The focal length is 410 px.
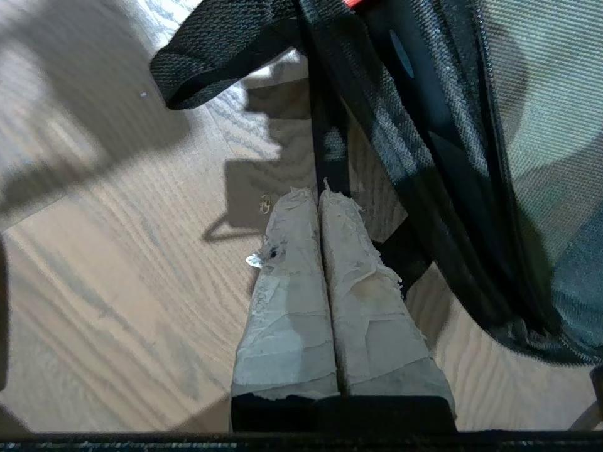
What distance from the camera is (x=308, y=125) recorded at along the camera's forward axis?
11.85 inches

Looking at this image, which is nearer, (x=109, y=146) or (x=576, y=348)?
(x=576, y=348)

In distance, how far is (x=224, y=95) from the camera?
296mm

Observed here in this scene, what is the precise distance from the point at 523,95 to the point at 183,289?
306mm

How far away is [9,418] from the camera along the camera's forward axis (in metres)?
0.435

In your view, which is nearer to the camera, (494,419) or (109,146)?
(109,146)

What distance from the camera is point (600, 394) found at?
421 millimetres

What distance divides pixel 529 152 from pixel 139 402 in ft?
1.398

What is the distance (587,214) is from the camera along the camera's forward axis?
15.4 cm

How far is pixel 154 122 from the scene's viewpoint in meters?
0.301

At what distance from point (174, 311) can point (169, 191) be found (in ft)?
0.385

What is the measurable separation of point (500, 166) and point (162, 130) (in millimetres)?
242

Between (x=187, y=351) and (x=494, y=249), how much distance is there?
314mm

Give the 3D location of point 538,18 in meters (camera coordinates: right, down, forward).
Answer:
(0.072, -0.063, 0.125)

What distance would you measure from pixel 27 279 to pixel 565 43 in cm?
41.3

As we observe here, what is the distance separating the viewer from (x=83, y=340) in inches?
15.01

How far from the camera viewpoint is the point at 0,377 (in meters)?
0.405

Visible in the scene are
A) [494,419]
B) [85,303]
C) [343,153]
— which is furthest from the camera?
[494,419]

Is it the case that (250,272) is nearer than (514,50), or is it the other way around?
(514,50)

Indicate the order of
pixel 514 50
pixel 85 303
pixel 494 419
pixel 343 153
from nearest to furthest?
pixel 514 50 → pixel 343 153 → pixel 85 303 → pixel 494 419

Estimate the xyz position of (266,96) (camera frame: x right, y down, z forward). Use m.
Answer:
(-0.026, -0.094, 0.292)

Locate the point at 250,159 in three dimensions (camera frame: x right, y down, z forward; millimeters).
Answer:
(-40, -52, 315)

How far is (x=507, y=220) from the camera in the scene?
6.21 inches
